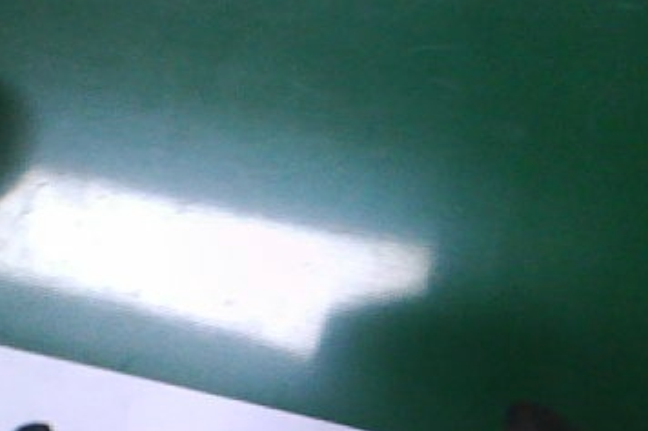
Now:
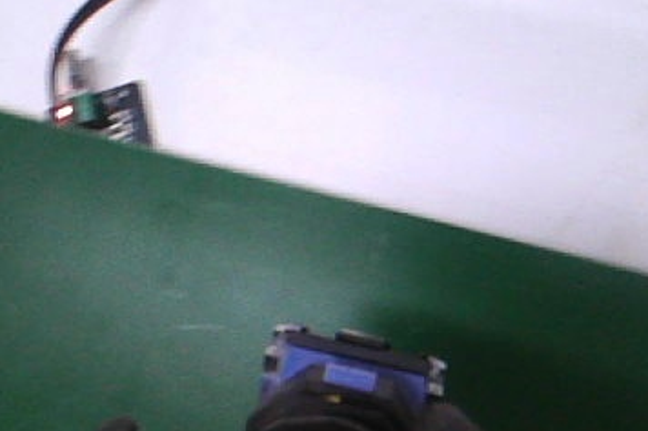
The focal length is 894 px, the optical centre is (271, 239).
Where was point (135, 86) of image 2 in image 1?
out of view
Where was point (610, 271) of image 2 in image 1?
out of view
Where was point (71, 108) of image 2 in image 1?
out of view
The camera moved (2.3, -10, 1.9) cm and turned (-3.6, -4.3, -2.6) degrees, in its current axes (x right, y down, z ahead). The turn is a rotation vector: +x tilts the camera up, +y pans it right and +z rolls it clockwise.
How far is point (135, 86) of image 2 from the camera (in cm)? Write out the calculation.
In image 1: out of view, so can't triangulate
Estimated depth ~ 31.2 cm
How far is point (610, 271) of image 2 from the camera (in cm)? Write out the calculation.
In image 1: out of view, so can't triangulate
Estimated depth ~ 21.4 cm
